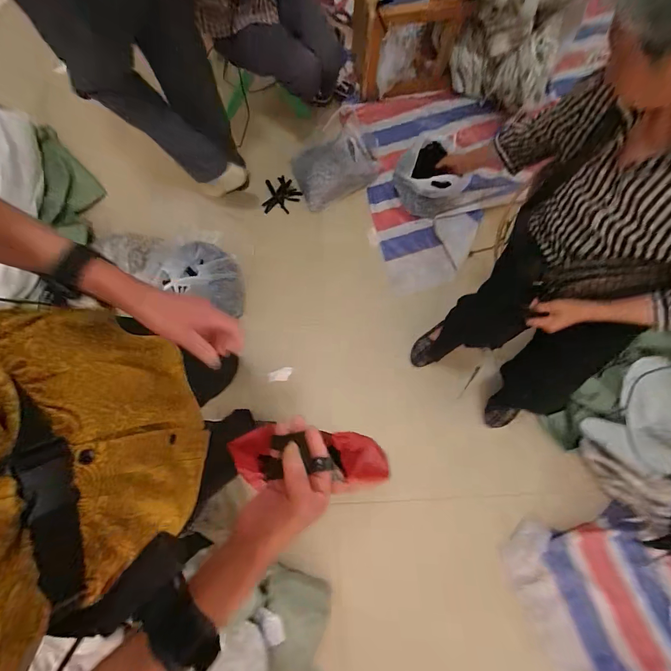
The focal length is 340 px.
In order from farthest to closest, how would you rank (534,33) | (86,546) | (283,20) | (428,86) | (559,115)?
(428,86) → (534,33) → (283,20) → (559,115) → (86,546)

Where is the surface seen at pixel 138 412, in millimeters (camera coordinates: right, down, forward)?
(-204, 80, 351)

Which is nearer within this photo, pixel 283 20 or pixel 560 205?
pixel 560 205

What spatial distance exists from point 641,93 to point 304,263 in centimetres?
103.3

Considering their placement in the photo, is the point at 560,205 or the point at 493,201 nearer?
the point at 560,205

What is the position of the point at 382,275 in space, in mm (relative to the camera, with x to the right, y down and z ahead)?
(179, -228, 1297)

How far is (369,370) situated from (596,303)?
765mm

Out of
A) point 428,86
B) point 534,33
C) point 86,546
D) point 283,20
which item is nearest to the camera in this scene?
point 86,546

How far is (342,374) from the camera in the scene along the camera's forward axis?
1.334 metres

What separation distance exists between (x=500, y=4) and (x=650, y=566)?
1.788 m

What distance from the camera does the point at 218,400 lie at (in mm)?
1243

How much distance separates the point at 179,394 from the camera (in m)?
0.448

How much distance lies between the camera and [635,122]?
1.994 ft

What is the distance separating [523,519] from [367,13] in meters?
1.820

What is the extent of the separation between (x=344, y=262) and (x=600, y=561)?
127.4 cm

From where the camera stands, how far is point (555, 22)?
1.082 meters

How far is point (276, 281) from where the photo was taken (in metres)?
1.400

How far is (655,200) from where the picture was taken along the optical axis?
608mm

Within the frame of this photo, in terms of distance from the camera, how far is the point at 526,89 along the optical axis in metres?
1.234

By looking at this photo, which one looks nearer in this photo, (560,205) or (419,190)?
(560,205)

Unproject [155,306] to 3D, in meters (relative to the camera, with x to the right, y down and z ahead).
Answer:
(-0.189, -0.030, 0.357)

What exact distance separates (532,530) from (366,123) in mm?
1608

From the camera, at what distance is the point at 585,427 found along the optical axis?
106.5cm
